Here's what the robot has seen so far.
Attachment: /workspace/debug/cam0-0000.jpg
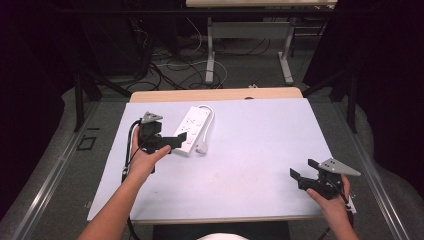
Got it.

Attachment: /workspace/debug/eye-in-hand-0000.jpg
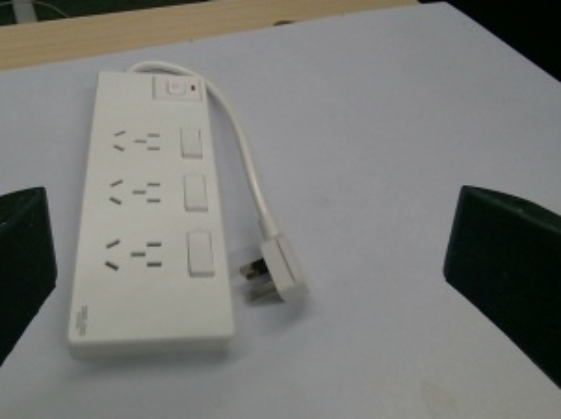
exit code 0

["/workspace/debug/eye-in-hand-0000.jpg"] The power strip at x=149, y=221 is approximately 8.3 centimetres in width.
